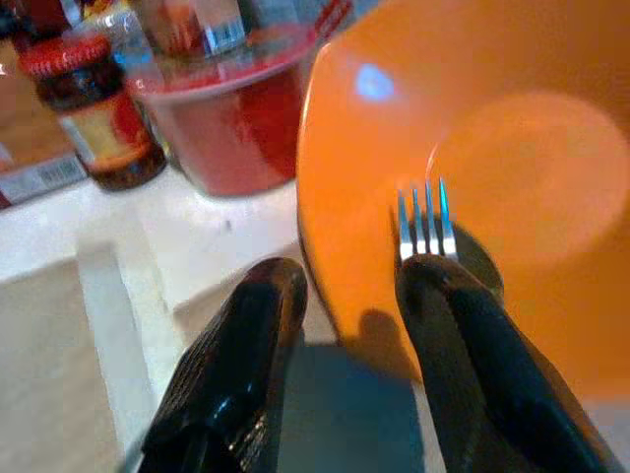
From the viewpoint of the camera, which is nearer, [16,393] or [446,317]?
[446,317]

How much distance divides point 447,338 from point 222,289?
0.543ft

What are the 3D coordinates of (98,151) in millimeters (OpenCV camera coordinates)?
(-164, -64, 299)

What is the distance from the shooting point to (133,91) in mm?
248

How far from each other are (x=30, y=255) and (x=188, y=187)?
4.88 inches

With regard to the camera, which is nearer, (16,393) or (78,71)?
(16,393)

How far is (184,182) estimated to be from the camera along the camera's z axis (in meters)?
0.328

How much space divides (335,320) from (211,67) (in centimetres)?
18.9

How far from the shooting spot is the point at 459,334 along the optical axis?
0.225 feet

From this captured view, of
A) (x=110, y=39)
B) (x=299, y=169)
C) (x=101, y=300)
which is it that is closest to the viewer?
(x=299, y=169)

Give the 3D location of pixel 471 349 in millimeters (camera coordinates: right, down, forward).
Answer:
(26, 19, 65)

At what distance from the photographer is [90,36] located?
0.947 ft

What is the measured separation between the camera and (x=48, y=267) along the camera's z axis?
0.272 metres

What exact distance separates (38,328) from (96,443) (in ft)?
0.314

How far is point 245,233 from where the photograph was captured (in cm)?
26.0

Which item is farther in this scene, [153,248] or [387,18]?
[153,248]

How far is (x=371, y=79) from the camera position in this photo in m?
0.195

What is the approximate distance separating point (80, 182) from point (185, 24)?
0.598 ft

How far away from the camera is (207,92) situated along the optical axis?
227mm

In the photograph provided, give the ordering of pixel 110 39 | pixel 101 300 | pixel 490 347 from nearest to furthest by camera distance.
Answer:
pixel 490 347 → pixel 101 300 → pixel 110 39

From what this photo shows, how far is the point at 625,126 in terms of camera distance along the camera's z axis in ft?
0.545

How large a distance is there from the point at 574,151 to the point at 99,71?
0.978ft

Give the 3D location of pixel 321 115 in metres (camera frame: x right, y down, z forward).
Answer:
(0.003, -0.057, 0.189)
